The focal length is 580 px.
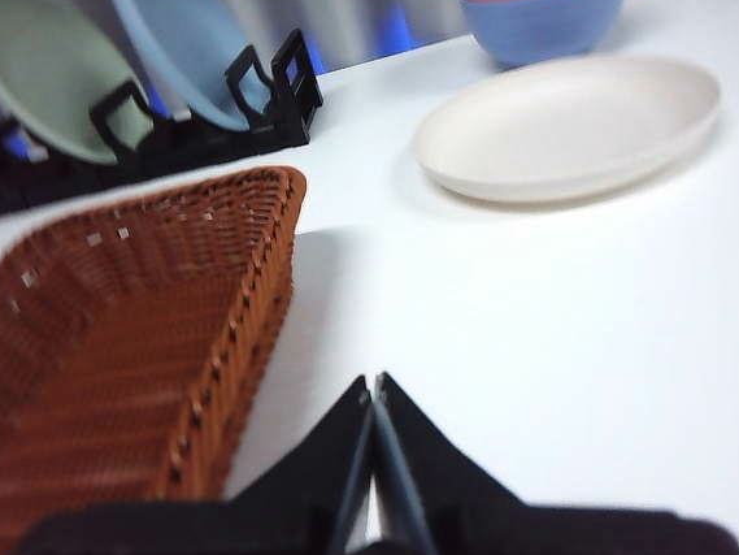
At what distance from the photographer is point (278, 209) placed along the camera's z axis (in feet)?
1.031

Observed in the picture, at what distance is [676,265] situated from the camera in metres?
0.290

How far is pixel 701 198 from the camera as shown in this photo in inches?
12.98

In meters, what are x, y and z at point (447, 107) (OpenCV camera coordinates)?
(0.063, -0.139, 0.477)

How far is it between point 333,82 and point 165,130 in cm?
20.9

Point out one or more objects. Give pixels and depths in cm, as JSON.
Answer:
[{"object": "white oval plate", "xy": [570, 126], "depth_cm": 43.5}, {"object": "basket", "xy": [105, 345], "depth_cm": 36.5}]

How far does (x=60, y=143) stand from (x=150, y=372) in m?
0.343

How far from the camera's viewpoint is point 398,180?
1.499 ft

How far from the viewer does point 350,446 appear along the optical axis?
0.308 feet

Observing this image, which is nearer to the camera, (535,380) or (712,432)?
(712,432)

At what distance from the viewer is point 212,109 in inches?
21.30

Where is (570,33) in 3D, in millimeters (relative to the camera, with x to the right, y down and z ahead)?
(175, -212, 510)

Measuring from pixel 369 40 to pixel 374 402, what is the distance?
72.8 centimetres

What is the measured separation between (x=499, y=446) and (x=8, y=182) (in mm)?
626

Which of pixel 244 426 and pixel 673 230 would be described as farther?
pixel 673 230

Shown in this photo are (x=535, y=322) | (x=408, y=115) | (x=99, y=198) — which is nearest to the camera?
(x=535, y=322)

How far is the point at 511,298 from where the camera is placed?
0.305 m

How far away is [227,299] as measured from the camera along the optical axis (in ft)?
1.222
